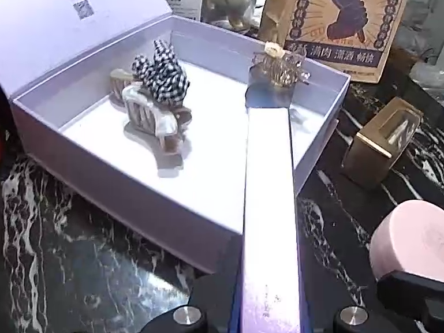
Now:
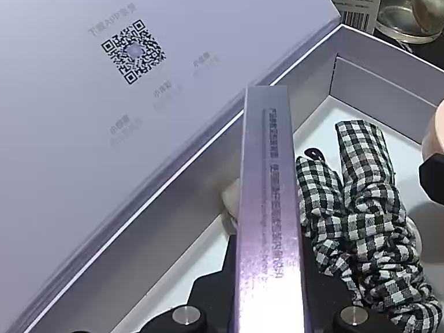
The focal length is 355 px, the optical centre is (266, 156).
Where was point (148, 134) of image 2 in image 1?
[85, 36]
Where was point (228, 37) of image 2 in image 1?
[118, 11]
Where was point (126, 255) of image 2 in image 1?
[68, 81]
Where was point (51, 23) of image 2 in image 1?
out of view
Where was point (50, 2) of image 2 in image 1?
out of view
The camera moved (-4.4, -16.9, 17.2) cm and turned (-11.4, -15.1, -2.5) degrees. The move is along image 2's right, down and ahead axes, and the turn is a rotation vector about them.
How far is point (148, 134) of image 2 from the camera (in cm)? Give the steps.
Same point in image 1: (85, 36)
Lens distortion: too large to triangulate
Depth ≈ 12.2 cm
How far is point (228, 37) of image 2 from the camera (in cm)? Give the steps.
Same point in image 1: (118, 11)
Lens distortion: too large to triangulate
Depth ≈ 14.2 cm
